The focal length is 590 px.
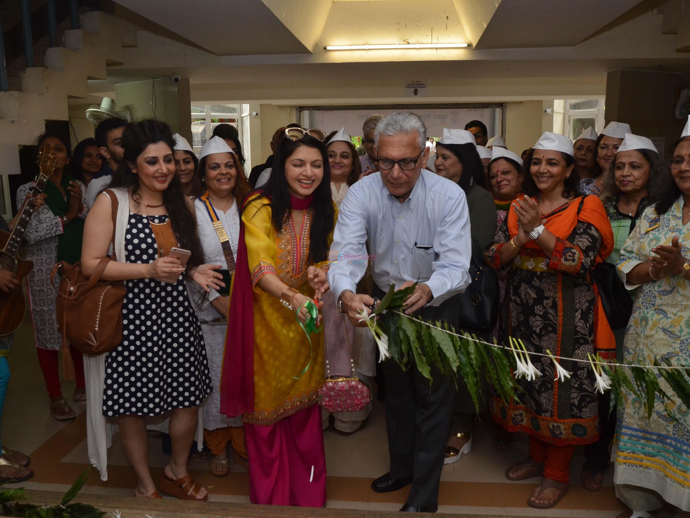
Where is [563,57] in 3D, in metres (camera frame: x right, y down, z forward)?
(2.35, -2.16, 6.32)

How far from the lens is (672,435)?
2.37 m

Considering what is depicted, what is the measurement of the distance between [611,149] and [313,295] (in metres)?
2.17

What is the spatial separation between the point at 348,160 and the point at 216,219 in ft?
4.23

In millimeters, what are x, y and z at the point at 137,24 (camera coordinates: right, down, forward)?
(-2252, -2549, 6445)

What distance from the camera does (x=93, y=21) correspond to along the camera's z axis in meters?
5.54

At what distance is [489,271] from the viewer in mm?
2917

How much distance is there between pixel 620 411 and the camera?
100 inches

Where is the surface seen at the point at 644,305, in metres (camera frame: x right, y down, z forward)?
(1.26, 0.19, 2.48)

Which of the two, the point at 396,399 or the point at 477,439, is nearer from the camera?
the point at 396,399

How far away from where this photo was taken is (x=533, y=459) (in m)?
3.02

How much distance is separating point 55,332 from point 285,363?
75.4 inches

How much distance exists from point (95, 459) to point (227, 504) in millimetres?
1162

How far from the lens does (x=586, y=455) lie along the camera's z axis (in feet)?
9.71

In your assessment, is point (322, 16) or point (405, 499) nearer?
point (405, 499)

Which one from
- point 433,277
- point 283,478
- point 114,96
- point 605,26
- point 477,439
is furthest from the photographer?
point 114,96

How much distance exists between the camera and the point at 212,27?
526cm

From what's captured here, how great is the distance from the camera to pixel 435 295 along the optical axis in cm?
219

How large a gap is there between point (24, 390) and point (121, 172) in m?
2.55

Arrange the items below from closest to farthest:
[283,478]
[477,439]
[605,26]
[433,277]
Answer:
1. [433,277]
2. [283,478]
3. [477,439]
4. [605,26]

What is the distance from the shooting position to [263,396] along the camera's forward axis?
2.56 m

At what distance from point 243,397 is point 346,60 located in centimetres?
493
